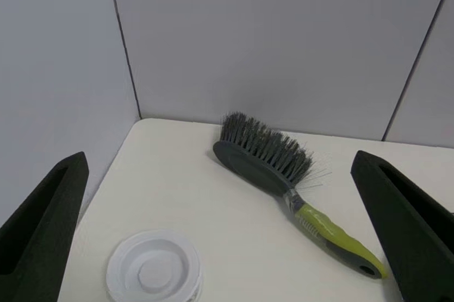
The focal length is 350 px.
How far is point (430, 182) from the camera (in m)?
0.491
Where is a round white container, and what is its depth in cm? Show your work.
Location: (153, 270)
Edge pixels: (106, 277), (201, 277)
Span in pixels = 201 − 106 = 95 px
Physical span ≈ 10.5 cm
Depth = focal length × physical span ÷ span in pixels = 350 × 10.5 ÷ 95 = 38.7 cm
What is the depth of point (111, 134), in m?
0.547
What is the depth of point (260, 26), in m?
0.474
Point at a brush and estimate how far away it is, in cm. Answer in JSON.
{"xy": [264, 156], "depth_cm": 48.2}
